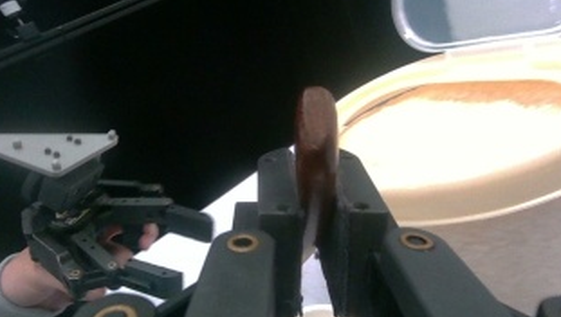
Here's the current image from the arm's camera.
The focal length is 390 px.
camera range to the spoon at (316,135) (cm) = 8.2
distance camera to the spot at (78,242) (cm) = 27.1
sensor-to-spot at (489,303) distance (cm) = 5.6
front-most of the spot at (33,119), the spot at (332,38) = spot at (33,119)
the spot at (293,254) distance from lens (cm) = 8.0
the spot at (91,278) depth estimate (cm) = 25.4
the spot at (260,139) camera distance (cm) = 139.3
